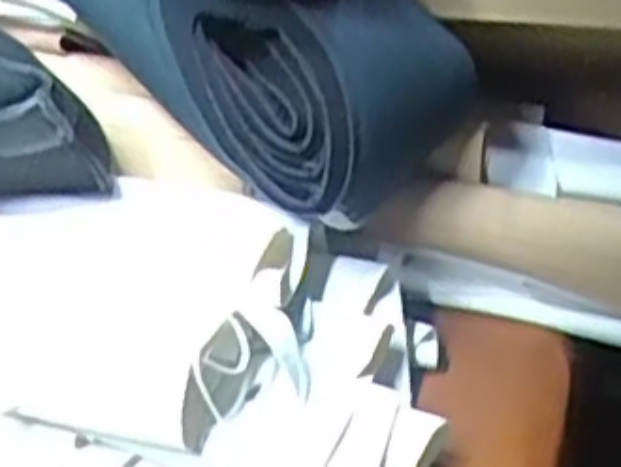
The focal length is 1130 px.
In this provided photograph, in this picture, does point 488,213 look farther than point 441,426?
Yes

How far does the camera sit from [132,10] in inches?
23.31

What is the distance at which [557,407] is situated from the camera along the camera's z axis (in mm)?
576

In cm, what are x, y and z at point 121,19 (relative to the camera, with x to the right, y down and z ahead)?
(-9.9, -11.1, 59.6)

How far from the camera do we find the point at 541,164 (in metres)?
0.681

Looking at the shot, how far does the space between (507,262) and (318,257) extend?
0.356 ft

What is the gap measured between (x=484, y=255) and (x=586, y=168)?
9.4 centimetres

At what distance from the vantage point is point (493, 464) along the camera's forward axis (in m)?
0.534

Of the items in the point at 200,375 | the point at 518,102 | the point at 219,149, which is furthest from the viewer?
the point at 518,102

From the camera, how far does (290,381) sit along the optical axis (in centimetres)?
51.6

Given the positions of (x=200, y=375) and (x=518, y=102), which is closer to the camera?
(x=200, y=375)

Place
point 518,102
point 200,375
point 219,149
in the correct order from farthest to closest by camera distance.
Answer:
point 518,102
point 219,149
point 200,375

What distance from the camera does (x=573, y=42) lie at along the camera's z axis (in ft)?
2.157

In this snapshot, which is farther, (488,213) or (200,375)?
(488,213)

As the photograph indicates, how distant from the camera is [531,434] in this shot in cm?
55.4

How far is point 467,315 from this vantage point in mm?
620

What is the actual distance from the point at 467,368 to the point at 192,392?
16.8cm

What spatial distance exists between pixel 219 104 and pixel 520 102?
0.863 feet

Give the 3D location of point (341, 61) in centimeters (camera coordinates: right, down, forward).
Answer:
(1.5, -8.4, 56.0)

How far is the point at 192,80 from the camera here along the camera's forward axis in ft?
1.864

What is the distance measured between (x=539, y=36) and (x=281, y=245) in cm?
20.9

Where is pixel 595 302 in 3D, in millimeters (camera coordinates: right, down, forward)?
(155, 38, 621)
